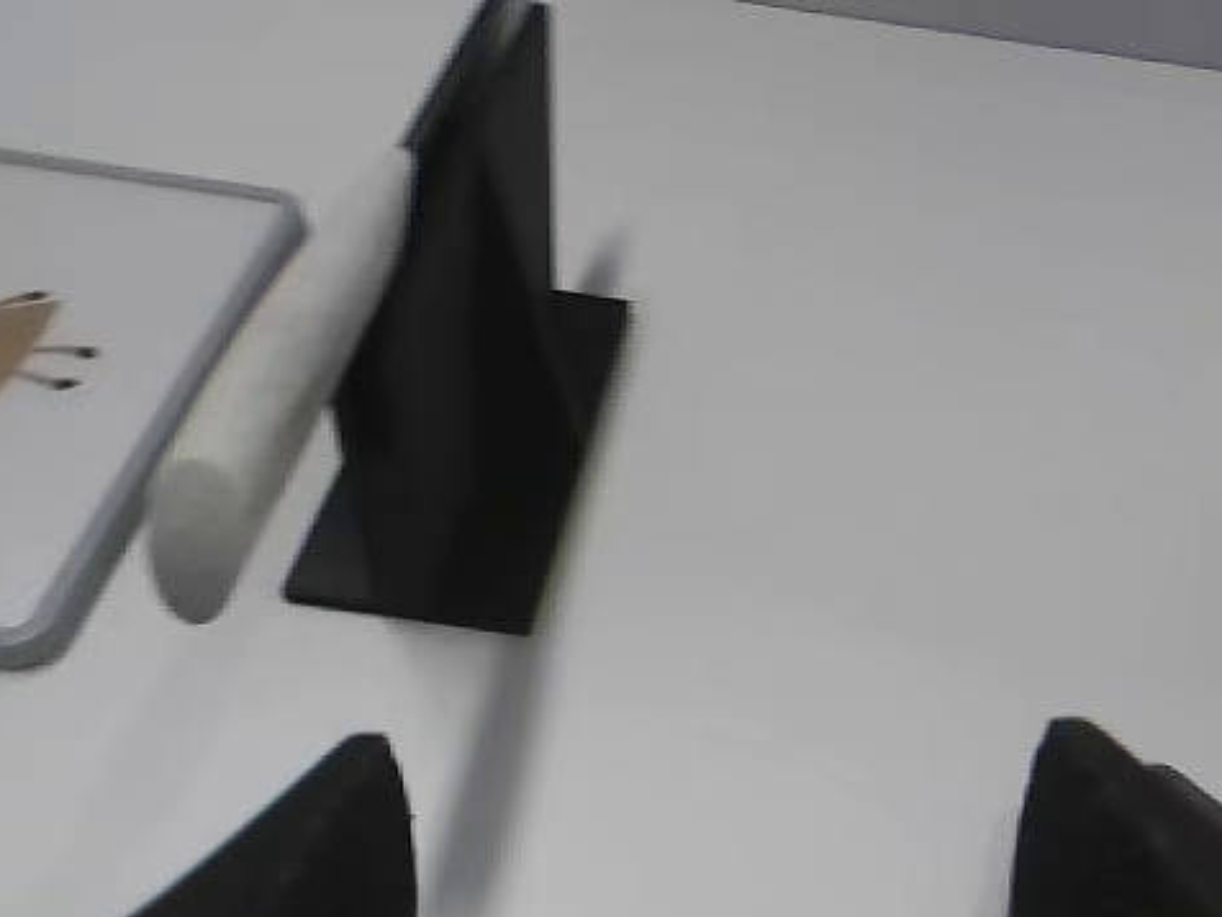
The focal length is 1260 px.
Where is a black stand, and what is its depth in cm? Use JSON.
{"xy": [471, 396], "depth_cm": 38.2}
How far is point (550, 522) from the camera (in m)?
0.410
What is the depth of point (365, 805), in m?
0.107
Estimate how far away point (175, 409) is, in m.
0.425
